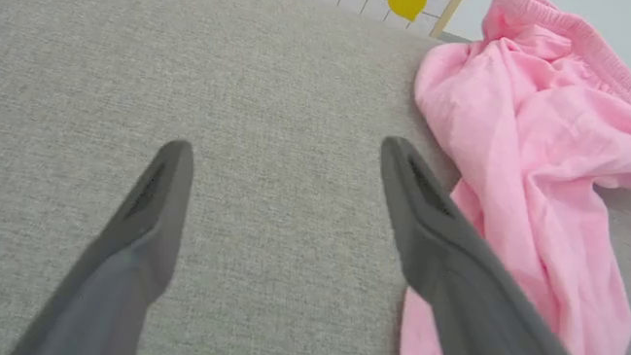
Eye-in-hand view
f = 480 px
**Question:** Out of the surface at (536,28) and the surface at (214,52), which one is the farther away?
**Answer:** The surface at (536,28).

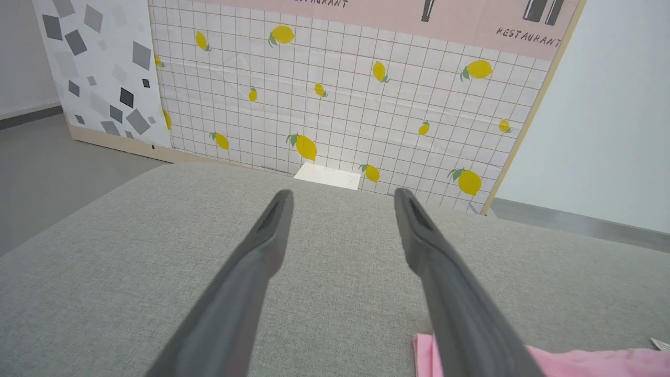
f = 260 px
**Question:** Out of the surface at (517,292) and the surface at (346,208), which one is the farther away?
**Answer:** The surface at (346,208).

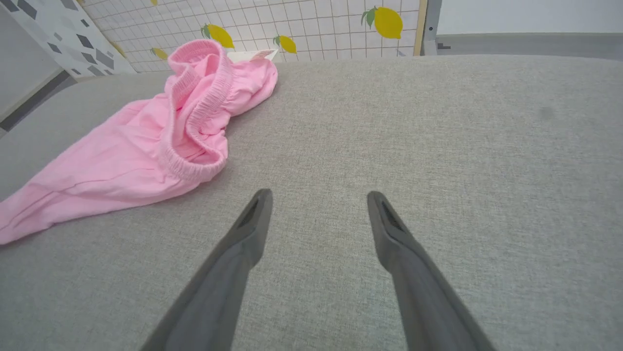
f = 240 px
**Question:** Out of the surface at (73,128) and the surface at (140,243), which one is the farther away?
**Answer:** The surface at (73,128).

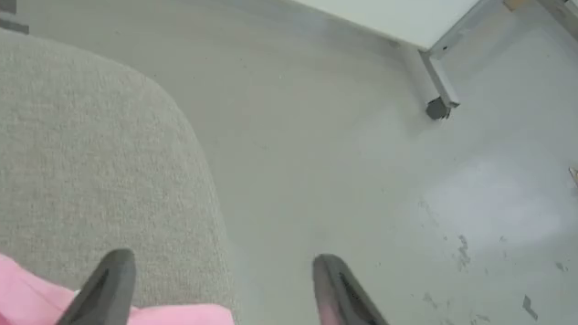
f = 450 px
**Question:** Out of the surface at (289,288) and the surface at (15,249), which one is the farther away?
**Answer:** The surface at (289,288).

